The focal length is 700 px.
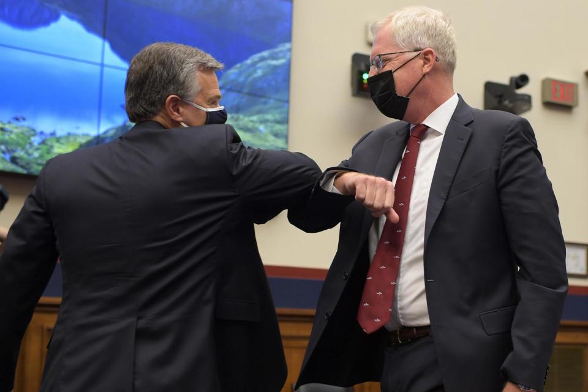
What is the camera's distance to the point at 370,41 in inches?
195

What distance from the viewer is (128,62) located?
162 inches

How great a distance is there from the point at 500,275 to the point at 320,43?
3.32 m

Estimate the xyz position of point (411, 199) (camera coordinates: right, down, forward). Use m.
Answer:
(0.31, 0.01, 1.88)

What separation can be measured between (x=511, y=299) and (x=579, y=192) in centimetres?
413

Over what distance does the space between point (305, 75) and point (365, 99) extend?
48 centimetres

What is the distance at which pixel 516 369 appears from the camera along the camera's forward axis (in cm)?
160

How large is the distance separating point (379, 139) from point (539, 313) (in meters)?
0.74

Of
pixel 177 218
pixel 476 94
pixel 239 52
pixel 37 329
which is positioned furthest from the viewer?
pixel 476 94

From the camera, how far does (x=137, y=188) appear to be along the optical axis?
5.59 ft

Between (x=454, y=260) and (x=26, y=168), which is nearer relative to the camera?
(x=454, y=260)

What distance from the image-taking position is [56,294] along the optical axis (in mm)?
3752

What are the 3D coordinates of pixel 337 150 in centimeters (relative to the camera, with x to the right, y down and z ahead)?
(29, -31, 475)

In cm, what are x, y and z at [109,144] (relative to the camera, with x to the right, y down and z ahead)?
(-48, -14, 183)

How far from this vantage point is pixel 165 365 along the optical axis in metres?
1.60

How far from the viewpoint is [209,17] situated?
4.40m

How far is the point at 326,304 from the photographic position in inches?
76.3

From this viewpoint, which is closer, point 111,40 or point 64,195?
point 64,195

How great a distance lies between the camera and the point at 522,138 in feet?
5.87

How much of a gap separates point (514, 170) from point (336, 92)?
3143 millimetres

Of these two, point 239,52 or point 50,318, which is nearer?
point 50,318

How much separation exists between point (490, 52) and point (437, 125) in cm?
372

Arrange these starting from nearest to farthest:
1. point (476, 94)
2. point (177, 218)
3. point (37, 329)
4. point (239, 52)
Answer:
point (177, 218)
point (37, 329)
point (239, 52)
point (476, 94)
